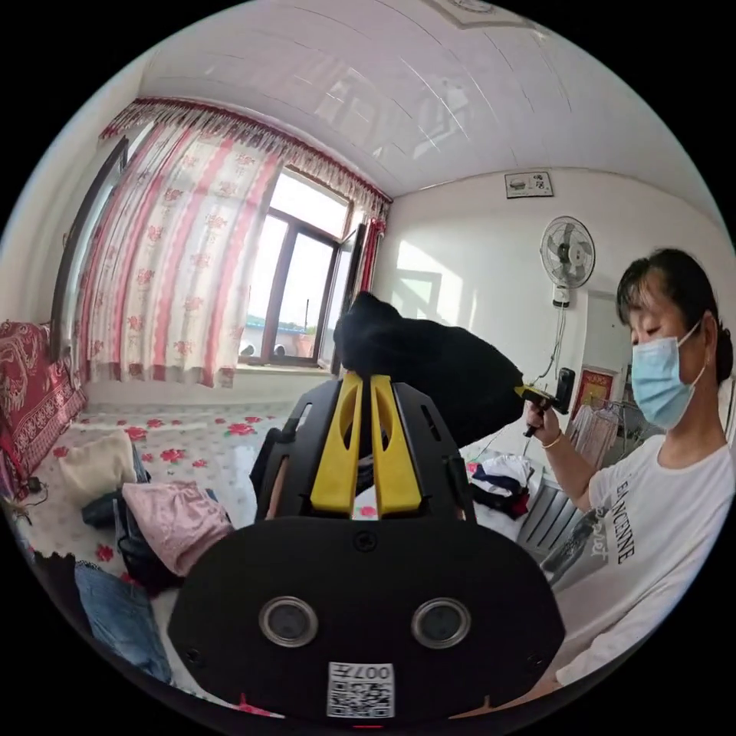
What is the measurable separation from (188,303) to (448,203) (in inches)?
109.50

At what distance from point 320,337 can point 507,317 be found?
6.678 feet

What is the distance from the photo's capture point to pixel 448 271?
203.3 cm

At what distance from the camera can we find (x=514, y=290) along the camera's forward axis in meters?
1.62

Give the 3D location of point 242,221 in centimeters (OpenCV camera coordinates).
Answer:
(-107.3, -125.4, 130.2)

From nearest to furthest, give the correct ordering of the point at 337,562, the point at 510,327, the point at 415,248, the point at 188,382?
the point at 337,562 → the point at 188,382 → the point at 510,327 → the point at 415,248

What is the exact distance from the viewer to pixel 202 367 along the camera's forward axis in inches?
53.86

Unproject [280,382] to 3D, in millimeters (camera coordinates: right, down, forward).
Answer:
(-933, 84, 2039)

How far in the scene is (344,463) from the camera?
2.83 inches

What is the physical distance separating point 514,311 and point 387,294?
1.48 metres

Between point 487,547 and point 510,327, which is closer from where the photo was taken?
point 487,547

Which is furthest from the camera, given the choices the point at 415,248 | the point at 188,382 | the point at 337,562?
the point at 415,248

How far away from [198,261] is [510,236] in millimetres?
2716

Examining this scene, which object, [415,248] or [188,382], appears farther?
[415,248]

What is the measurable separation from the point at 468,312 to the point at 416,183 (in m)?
1.85

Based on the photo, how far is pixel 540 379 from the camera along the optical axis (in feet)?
4.92

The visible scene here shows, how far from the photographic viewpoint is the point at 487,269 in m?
1.77

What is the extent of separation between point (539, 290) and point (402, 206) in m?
2.05

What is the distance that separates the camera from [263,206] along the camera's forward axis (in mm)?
1393

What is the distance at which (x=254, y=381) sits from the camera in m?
1.85

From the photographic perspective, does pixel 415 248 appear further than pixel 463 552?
Yes

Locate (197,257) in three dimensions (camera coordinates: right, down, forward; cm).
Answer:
(-129.8, -86.1, 112.3)

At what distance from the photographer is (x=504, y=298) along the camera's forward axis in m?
1.69
